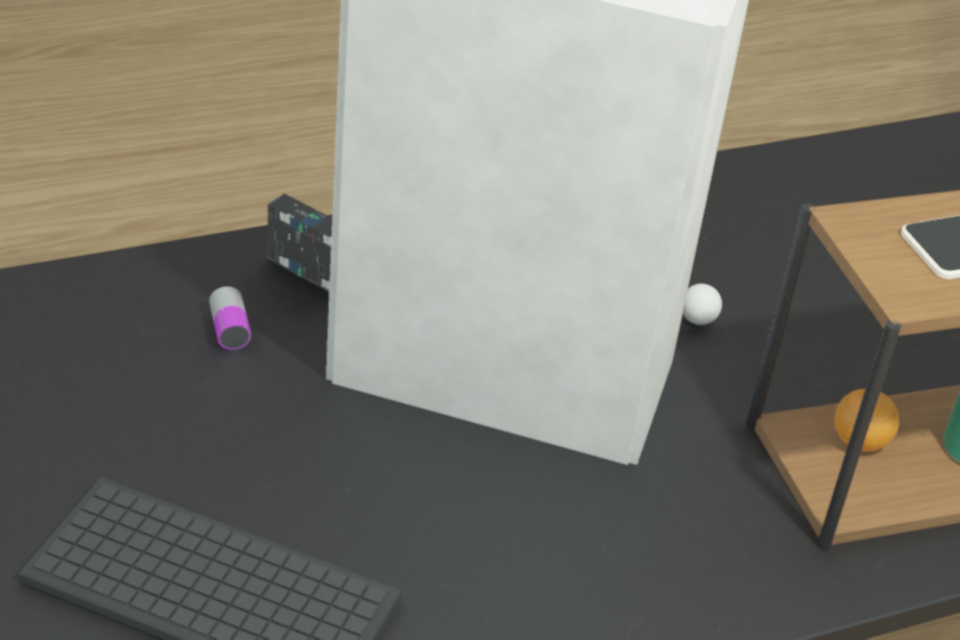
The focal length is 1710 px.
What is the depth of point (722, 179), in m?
2.03
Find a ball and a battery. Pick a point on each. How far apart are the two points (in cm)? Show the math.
Ball: at (702, 304), depth: about 178.6 cm
Battery: at (230, 318), depth: about 170.6 cm
Offset in the image plane: about 48.2 cm
Depth offset = 178.6 - 170.6 = 8.0 cm
Straight-line distance = sqrt(offset in the image plane^2 + depth offset^2) = sqrt(48.2^2 + 8.0^2) = 48.9 cm
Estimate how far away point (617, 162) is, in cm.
143.7
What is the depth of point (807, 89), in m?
3.99
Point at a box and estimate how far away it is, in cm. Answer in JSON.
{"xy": [300, 239], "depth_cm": 178.6}
